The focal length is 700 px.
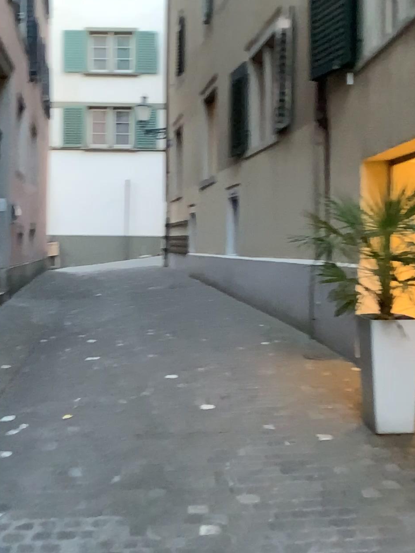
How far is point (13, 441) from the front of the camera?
416cm

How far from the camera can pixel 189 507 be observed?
3334 millimetres

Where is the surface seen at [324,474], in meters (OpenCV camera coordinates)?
(0.61, 1.03, 3.75)

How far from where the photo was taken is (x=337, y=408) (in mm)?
4885

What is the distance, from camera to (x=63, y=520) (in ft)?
10.4

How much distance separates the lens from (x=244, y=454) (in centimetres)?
402

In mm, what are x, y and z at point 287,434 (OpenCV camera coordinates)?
(488, 959, 4355)

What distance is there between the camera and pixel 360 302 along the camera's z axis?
4.45 metres

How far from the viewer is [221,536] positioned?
304cm

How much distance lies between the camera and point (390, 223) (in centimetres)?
423

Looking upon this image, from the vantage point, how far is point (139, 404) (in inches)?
192
